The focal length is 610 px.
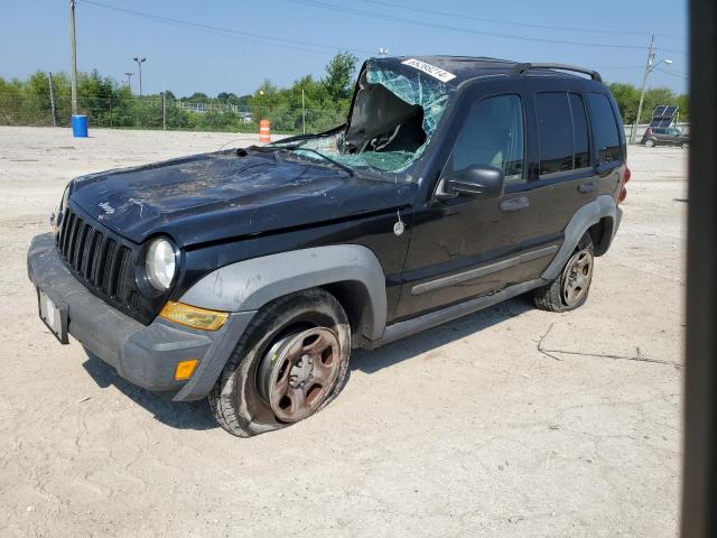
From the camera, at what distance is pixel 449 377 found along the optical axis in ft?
12.9

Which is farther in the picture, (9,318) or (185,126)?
(185,126)

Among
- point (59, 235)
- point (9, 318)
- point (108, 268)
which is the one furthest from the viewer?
point (9, 318)

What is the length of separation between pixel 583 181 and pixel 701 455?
4.15m

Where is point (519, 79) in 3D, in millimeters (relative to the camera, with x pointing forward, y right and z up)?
(4137, 1099, 1298)

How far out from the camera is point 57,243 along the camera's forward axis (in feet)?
12.0

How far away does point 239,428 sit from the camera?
304 cm

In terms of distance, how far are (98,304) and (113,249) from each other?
0.29 m

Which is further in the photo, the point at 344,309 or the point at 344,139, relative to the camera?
the point at 344,139

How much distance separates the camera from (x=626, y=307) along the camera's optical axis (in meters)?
5.50

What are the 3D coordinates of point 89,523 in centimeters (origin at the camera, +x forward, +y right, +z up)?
(245, -109, -103)

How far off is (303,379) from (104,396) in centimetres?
118

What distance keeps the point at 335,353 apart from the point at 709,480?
2.48 metres

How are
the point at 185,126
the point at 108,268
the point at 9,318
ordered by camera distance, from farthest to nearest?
the point at 185,126 > the point at 9,318 > the point at 108,268

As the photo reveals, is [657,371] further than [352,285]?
Yes

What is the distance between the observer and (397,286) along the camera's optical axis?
11.2ft

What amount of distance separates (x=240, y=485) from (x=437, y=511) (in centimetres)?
89

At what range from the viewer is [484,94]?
382 cm

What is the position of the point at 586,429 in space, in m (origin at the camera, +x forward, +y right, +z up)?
(3.37, 1.27, -0.89)

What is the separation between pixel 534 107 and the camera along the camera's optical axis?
4.23m

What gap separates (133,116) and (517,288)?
37708 mm

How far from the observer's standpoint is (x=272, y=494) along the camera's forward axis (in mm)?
2686

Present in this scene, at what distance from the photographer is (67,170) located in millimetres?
12922
